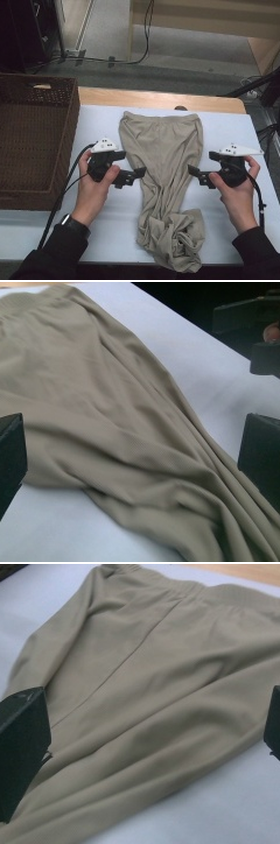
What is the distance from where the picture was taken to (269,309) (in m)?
0.262

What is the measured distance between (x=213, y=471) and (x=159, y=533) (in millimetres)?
86

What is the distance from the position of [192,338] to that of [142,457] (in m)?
0.274

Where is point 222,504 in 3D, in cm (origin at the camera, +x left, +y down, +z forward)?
(-6.7, 6.8, 22.0)

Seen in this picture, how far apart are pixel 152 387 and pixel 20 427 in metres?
0.217

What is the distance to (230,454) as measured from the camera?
268mm

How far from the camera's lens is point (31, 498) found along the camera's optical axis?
0.506 ft

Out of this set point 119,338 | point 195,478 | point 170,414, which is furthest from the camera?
point 119,338

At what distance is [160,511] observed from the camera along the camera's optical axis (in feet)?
0.625

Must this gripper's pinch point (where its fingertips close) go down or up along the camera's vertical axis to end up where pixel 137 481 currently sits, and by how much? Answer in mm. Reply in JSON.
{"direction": "down", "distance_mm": 45}

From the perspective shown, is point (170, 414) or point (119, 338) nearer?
point (170, 414)

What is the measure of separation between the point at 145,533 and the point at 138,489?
0.107 feet

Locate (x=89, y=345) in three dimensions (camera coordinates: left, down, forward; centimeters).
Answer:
(6.0, -9.0, 29.3)

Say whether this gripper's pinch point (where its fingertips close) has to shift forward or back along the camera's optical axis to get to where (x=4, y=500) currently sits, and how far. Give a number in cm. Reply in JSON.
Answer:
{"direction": "back", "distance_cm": 3.9}

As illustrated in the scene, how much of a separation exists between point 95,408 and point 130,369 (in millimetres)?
86

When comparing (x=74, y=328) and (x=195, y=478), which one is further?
(x=74, y=328)

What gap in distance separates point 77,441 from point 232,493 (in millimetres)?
146

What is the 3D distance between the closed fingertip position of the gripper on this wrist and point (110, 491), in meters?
0.086

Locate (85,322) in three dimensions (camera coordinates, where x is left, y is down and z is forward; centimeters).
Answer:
(7.1, -13.0, 32.2)

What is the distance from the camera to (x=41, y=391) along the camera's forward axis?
218 mm

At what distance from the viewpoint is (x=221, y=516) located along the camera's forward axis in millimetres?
212

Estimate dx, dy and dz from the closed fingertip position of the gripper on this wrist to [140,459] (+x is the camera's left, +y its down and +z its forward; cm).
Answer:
(-0.5, 3.0, 10.2)

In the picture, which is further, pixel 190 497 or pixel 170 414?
pixel 170 414

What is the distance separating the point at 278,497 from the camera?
88mm

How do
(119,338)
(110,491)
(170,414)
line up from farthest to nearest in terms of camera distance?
(119,338), (170,414), (110,491)

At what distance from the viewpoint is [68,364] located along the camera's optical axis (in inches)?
10.11

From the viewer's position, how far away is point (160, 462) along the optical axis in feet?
0.725
